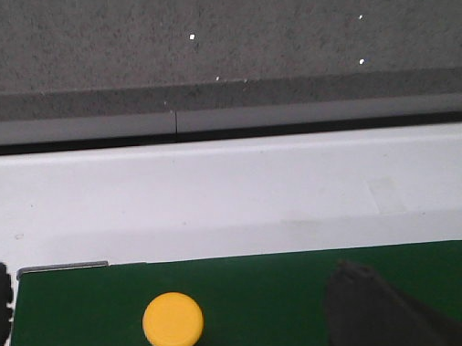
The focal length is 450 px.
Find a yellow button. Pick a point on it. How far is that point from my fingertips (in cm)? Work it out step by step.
Where the fingertips would meet: pixel (168, 320), depth ≈ 11.6 cm
Yellow button: pixel (173, 316), depth ≈ 31.1 cm
Ahead = object depth − fingertip depth = 31.1 − 11.6 = 19.5 cm
Right of the fingertips ≈ 0.2 cm
Down from the fingertips ≈ 5.2 cm
Distance = √(ahead² + right² + down²) = √(19.5² + 0.2² + 5.2²) = 20.2 cm
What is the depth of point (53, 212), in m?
0.521
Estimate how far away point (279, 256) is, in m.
0.399
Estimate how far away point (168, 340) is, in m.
0.301
